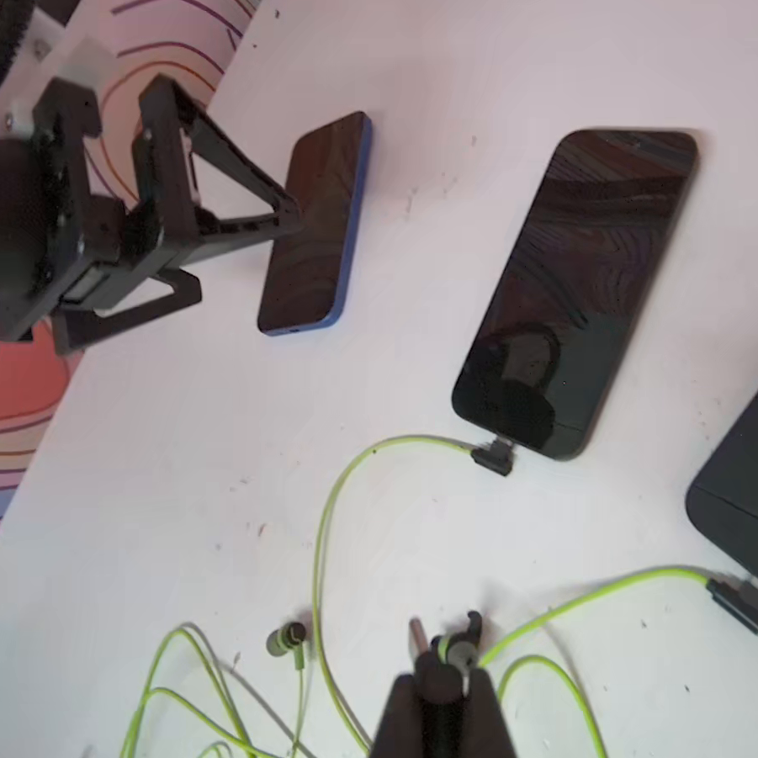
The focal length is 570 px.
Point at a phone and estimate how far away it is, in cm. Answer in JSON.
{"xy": [556, 326], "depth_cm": 25.9}
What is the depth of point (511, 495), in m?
0.251
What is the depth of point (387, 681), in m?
0.252
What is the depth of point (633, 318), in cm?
24.3
